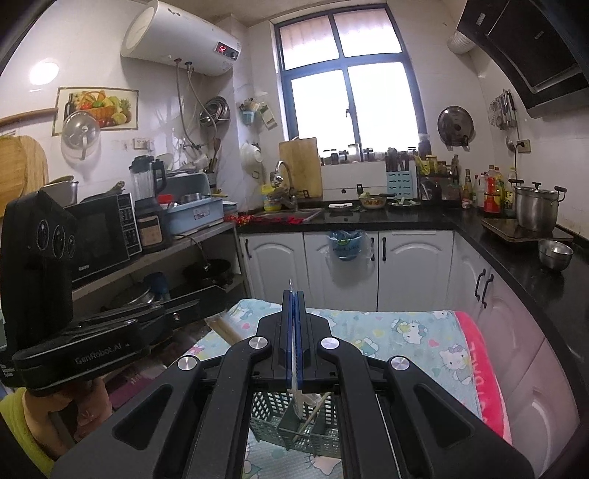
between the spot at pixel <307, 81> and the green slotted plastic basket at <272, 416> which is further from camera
It would be the spot at pixel <307, 81>.
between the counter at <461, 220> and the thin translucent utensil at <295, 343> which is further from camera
It would be the counter.
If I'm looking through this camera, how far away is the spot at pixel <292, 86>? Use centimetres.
I'd estimate 164.5 cm.
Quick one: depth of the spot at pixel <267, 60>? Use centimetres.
It's 150.5 cm away.
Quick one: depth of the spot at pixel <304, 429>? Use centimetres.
Depth: 26.9 cm.
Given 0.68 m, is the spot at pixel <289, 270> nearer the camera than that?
no
